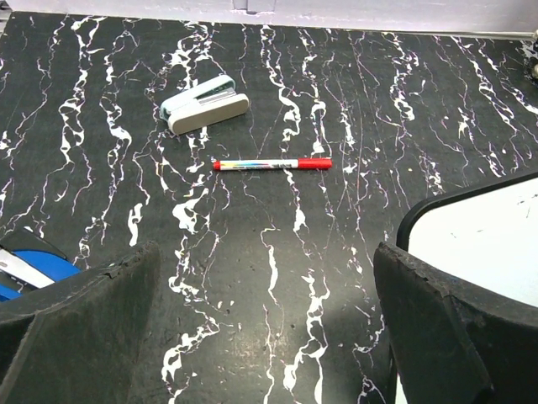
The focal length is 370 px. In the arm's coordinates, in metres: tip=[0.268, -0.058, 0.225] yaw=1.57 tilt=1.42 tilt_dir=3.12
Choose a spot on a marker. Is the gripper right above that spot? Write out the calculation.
Marker: at (271, 164)
Spot straight below the gripper: (238, 344)
Offset right in the image ≈ 0.029 m
Offset up in the image ≈ 0.203 m
Image right, in the arm's axes = (cos(yaw), sin(yaw)) = (cos(1.57), sin(1.57)) = (0.001, 1.000)
Image up, in the arm's axes = (-sin(yaw), cos(yaw)) = (-1.000, 0.001)
Move = offset right · image right + offset up · image up = 0.029 · (0.001, 1.000) + 0.203 · (-1.000, 0.001) = (-0.203, 0.029) m
Goal = tip + move = (0.268, -0.058) + (-0.203, 0.029) = (0.065, -0.029) m
Distance to move = √((-0.203)² + 0.029²) = 0.205 m
Lined up (within 0.02 m)? 0.205 ≥ 0.02, so no
